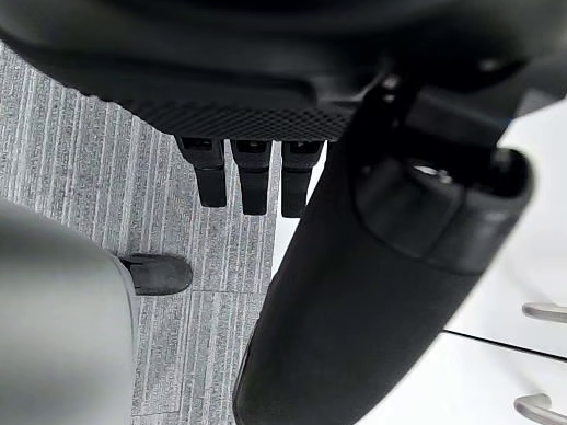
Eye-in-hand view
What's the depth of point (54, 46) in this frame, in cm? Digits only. 4.7
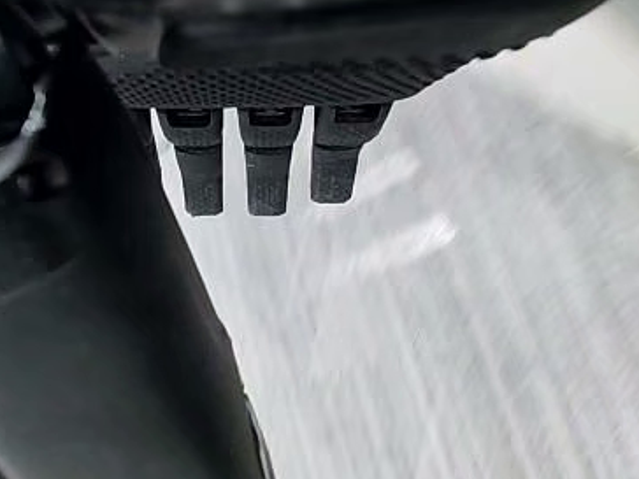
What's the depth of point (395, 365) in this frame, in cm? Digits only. 76.9
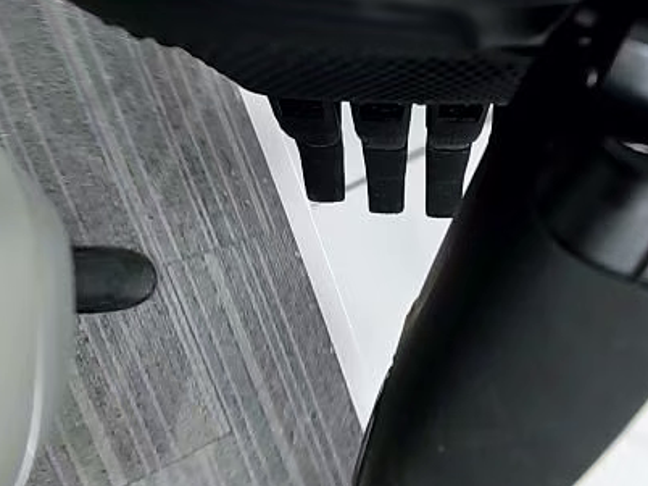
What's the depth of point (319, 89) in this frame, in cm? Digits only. 7.9
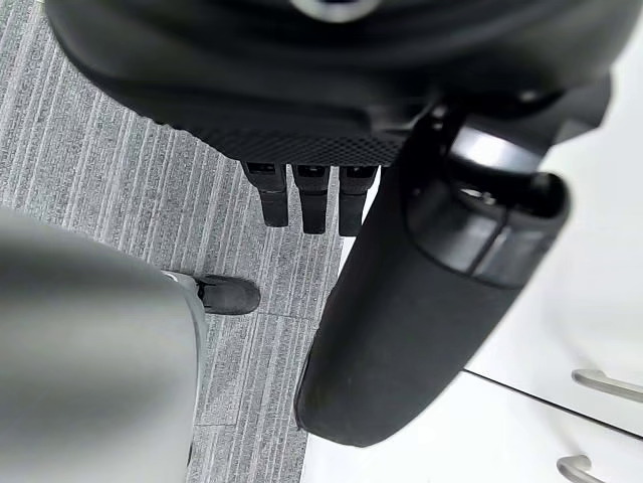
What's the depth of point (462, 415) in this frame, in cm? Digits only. 29.5
